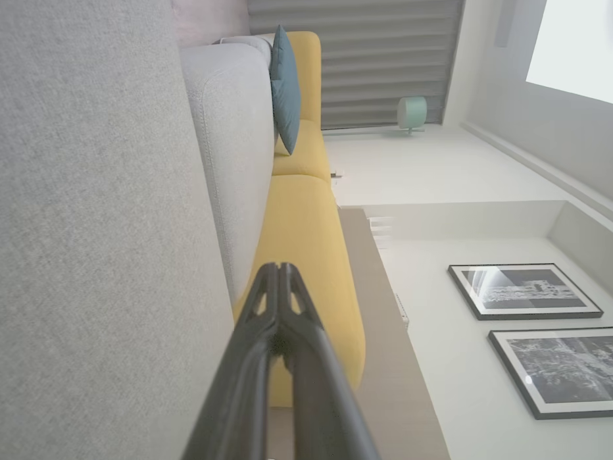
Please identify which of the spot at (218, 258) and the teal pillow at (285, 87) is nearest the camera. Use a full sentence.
In the comparison between the spot at (218, 258) and the teal pillow at (285, 87), the closer to the camera is the spot at (218, 258).

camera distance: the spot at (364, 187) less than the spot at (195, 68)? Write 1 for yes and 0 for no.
0

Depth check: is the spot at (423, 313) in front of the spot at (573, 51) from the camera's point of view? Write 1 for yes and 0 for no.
1

